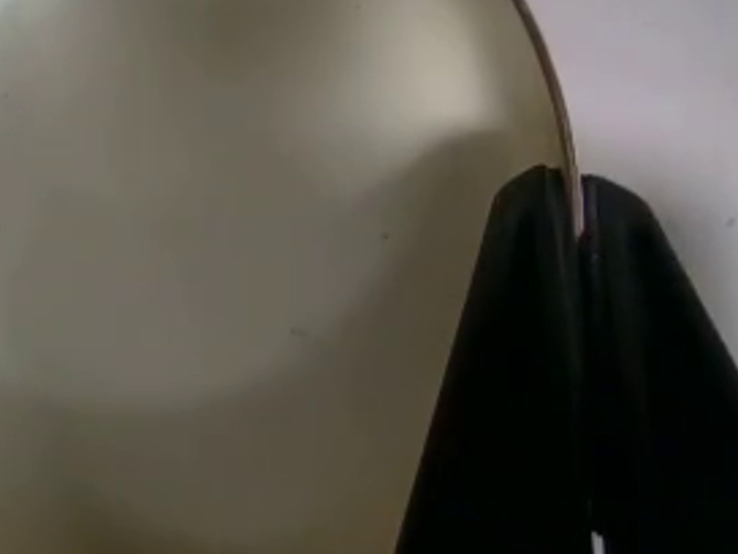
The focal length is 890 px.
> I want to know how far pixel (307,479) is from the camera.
It's about 6.6 inches away.
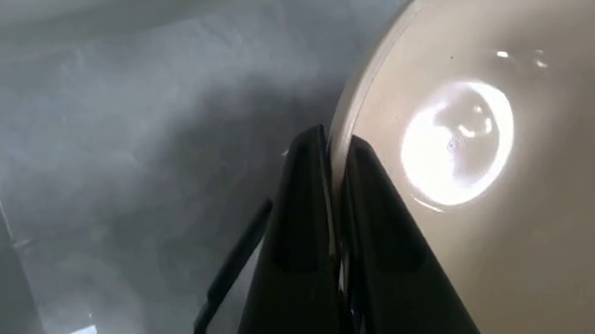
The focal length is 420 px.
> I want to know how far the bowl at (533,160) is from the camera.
It's about 6.8 inches away.
